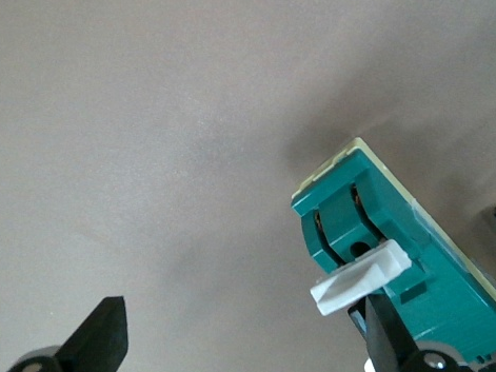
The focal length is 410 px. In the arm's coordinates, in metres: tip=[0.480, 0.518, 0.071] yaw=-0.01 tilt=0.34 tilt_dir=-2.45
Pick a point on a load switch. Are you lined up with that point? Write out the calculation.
Load switch: at (408, 258)
Where the gripper would land: (285, 219)
Offset right in the image ≈ 0.062 m
Offset up in the image ≈ 0.019 m (as if seen from straight overhead; perspective puts the point's pixel below the landing spot)
Image right, in the arm's axes = (cos(yaw), sin(yaw)) = (cos(-0.01), sin(-0.01)) = (1.000, -0.010)
Image up, in the arm's axes = (-sin(yaw), cos(yaw)) = (0.010, 1.000)
Move = offset right * image right + offset up * image up = 0.062 * (1.000, -0.010) + 0.019 * (0.010, 1.000) = (0.062, 0.018) m
Target = tip + move = (0.480, 0.518) + (0.062, 0.018) = (0.542, 0.536) m
Distance to move = sqrt(0.062^2 + 0.018^2) = 0.065 m
Lined up (within 0.02 m)? 0.065 >= 0.02, so no
